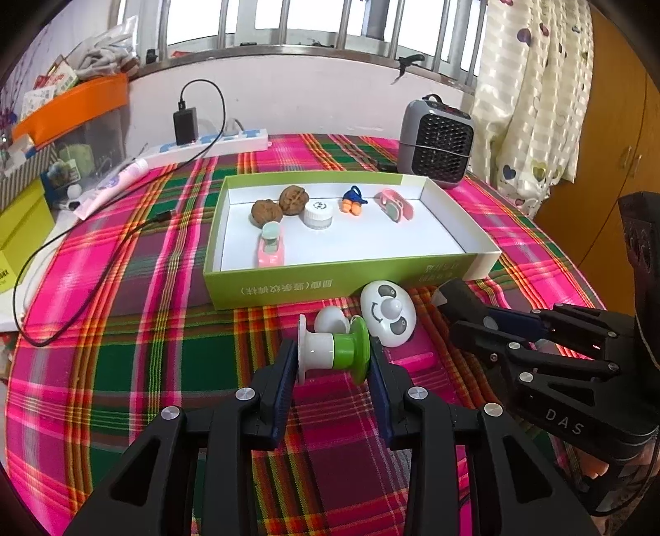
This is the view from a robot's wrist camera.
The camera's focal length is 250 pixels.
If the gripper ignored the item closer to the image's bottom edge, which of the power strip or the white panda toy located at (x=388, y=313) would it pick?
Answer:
The power strip.
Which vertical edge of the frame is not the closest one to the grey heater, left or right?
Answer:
Left.
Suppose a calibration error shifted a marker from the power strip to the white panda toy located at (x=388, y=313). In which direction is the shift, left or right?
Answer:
Right.
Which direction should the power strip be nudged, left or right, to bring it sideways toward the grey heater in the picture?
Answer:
Right.
